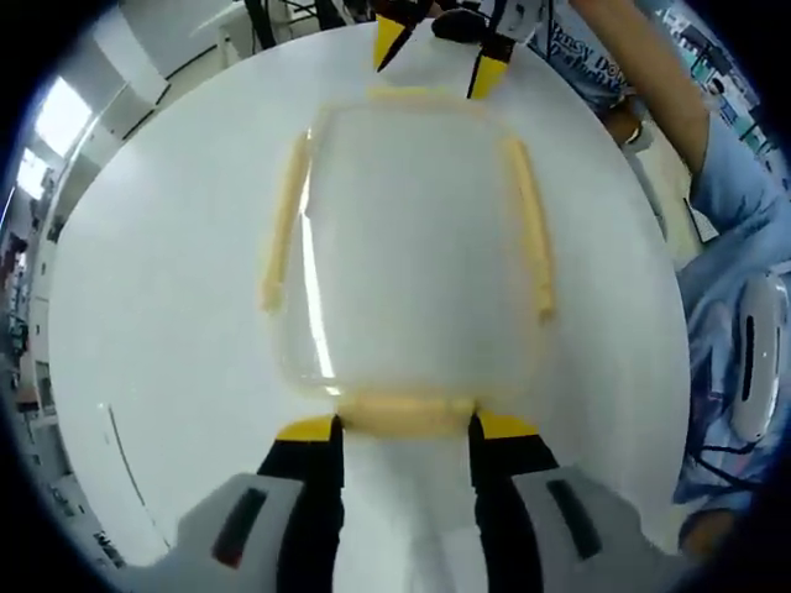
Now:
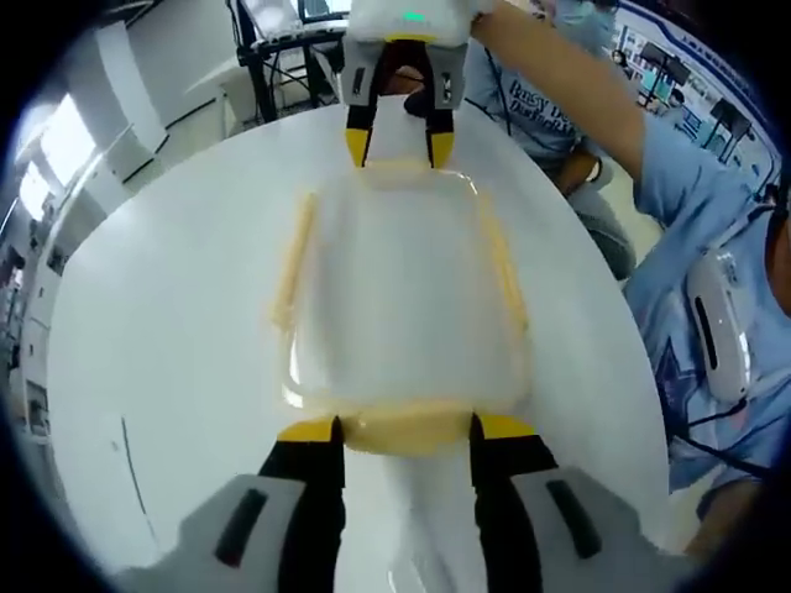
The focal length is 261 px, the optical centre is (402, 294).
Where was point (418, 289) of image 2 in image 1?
[456, 258]
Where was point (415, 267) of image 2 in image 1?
[453, 225]
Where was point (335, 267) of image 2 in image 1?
[337, 220]
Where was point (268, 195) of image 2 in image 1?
[255, 128]
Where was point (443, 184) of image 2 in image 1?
[487, 116]
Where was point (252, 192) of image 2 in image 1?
[237, 126]
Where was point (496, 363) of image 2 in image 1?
[550, 371]
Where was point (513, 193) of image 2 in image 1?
[573, 141]
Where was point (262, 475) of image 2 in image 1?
on the gripper
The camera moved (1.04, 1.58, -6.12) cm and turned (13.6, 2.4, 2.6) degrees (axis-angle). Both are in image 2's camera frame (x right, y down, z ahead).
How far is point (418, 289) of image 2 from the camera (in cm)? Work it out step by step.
Match in image 1: (456, 258)
Lens distortion: small
Corrected for the turn = (456, 258) rotated by (-13.6, -2.4, -2.6) degrees = (444, 318)
Disparity in y = 318 - 289 = 29 px
Pixels from centre = 318 - 294 = 24 px
Depth = (focal length * move down - pixels from centre * move ahead) / disparity = (261 * 1.58 - 24 * (-6.12)) / 29 = (412.38 - (-146.88)) / 29 = 559.26 / 29 = 19.3 cm
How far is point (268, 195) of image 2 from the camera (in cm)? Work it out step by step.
Match in image 1: (255, 128)
Lens distortion: too large to triangulate
Estimated depth ~ 24.4 cm
